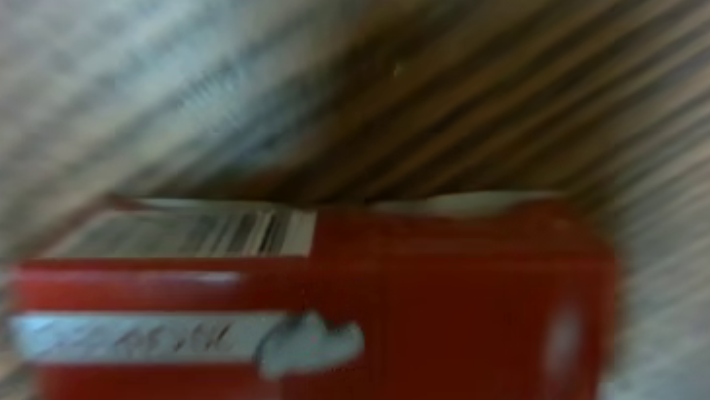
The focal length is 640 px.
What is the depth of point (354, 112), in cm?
9.4
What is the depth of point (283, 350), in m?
0.073
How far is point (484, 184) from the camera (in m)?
0.098
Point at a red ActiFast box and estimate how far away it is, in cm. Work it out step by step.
Position in the image: (318, 369)
Edges: (39, 389), (595, 389)
Size in pixels = 595 - 39 = 556 px
True size ≈ 6.6 cm
Distance = focal length · true size / size in pixels = 640 · 6.6 / 556 = 7.6 cm
